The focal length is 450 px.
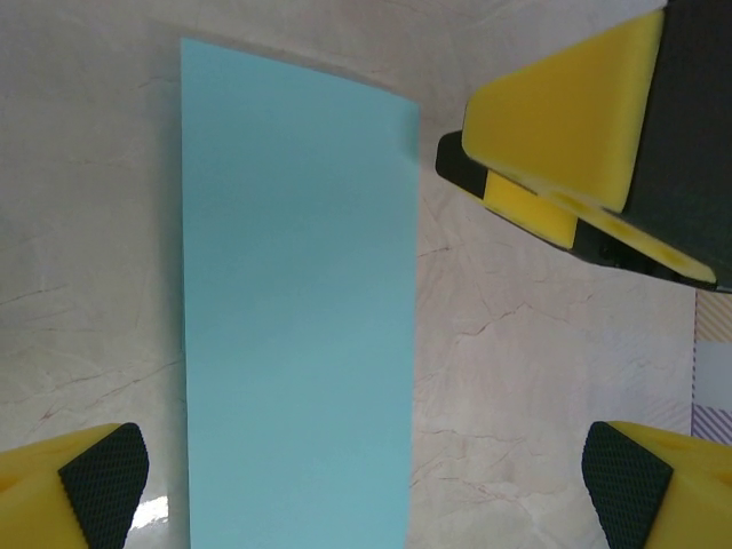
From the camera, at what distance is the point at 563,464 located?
316 millimetres

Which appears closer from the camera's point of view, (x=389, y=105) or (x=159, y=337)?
(x=159, y=337)

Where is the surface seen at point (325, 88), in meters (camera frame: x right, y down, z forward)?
(-0.012, -0.067, 0.160)

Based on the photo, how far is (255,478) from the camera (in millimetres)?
155

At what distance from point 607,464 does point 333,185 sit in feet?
0.401

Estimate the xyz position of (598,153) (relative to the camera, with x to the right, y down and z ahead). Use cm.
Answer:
(4.3, -2.2, 8.0)

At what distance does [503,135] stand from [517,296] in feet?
0.622

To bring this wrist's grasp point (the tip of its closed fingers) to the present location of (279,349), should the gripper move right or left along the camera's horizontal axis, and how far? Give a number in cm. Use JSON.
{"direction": "left", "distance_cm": 2.9}

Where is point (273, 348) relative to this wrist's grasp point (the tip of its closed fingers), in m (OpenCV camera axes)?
(-0.031, -0.010, 0.064)

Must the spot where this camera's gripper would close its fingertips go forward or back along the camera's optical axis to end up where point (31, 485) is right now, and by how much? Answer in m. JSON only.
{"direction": "back", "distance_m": 0.027}

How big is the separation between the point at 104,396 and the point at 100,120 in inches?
3.03

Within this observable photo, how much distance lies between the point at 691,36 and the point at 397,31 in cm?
14.4

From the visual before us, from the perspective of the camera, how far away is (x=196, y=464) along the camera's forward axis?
0.142 metres

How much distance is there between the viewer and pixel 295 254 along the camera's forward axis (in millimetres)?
160

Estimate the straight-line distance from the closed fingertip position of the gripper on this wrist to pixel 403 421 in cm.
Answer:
11.5

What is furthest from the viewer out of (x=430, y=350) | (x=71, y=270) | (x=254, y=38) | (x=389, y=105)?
(x=430, y=350)

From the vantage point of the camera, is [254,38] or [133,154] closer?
[133,154]

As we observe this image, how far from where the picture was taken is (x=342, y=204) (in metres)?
0.171

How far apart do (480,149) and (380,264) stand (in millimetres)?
93

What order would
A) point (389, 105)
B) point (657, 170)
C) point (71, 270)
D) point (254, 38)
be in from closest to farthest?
point (657, 170)
point (71, 270)
point (254, 38)
point (389, 105)

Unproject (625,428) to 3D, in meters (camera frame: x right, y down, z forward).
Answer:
(0.049, 0.028, 0.083)

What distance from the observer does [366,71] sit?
0.608 feet

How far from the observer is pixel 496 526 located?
26.3 centimetres

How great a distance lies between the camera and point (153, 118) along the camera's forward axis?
132mm

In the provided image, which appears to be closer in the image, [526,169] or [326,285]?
[526,169]

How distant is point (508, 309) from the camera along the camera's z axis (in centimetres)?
26.2

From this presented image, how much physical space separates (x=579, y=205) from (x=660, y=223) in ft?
0.051
